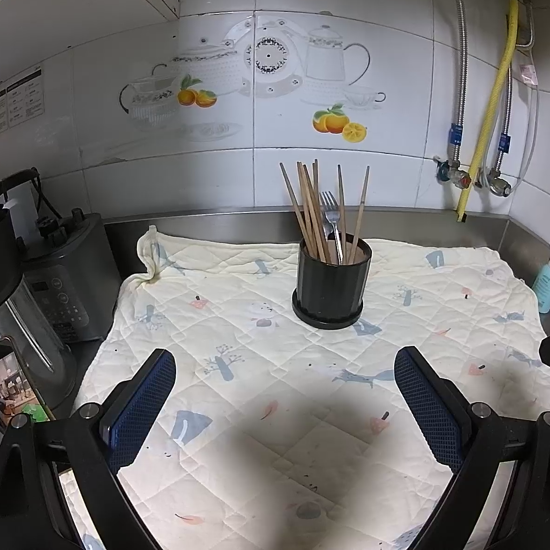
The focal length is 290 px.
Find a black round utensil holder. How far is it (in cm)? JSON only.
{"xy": [328, 294], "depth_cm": 38.5}
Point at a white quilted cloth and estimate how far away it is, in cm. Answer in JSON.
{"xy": [271, 448], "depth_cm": 26.0}
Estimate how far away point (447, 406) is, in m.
0.070
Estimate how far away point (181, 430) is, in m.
0.267
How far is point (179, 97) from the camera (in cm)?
38.5
